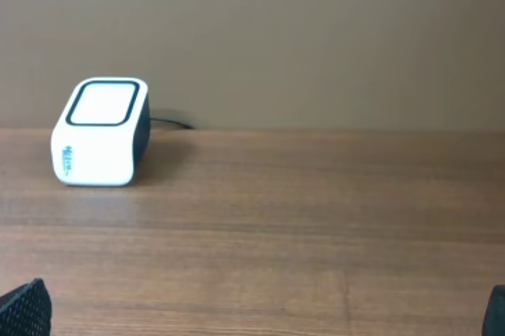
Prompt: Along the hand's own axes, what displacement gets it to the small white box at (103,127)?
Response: Left by 181 mm, then down by 117 mm, then forward by 378 mm

